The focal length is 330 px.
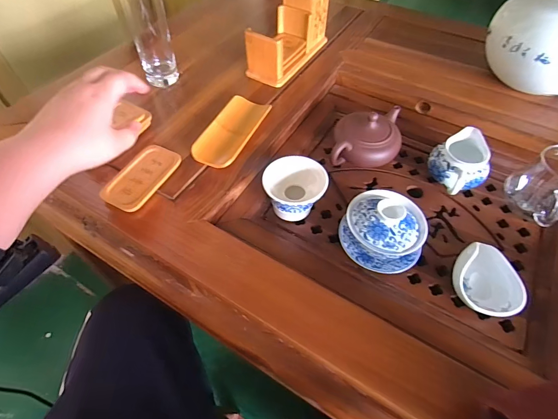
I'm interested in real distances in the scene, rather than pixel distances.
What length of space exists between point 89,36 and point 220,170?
82.8 centimetres

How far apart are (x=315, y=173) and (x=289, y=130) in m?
0.135

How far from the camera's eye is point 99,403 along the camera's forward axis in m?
0.450

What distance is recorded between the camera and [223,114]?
0.512m

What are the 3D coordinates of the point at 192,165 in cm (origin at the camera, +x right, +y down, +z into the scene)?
(-12.4, -6.5, 46.9)

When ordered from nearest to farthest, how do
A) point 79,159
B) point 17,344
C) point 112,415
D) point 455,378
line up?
point 455,378 → point 79,159 → point 112,415 → point 17,344

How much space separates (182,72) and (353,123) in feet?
1.104

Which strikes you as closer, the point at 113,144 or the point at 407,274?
the point at 113,144

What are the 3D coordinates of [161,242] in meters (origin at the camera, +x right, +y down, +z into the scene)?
(-0.146, 0.040, 0.411)

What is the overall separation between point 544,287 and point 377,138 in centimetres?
28.1

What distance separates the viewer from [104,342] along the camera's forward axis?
49.3 cm

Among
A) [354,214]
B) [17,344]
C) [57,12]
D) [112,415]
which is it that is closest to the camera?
[354,214]

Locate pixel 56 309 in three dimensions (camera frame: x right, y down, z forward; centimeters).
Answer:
(-76.9, 34.3, 114.7)

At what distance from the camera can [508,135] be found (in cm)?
52.9

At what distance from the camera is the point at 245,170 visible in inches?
18.54

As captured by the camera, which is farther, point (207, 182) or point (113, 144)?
point (207, 182)

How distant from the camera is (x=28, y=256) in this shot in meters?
0.313

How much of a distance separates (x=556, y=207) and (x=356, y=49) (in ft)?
1.458

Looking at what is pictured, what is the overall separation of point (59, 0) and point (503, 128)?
1.094 m

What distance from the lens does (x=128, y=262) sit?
0.540 meters

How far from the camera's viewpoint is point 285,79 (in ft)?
1.930

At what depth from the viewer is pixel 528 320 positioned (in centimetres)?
39.3

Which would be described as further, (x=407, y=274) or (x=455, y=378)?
(x=407, y=274)
